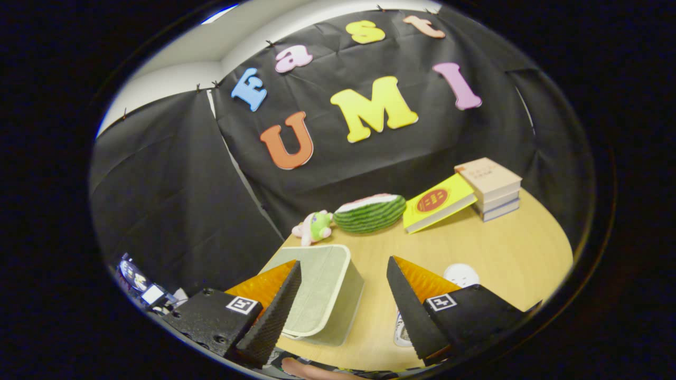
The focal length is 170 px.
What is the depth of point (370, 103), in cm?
67.5
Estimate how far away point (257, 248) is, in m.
1.013
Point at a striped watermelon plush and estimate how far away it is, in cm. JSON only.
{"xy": [369, 214], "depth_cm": 58.5}
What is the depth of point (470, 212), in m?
0.488
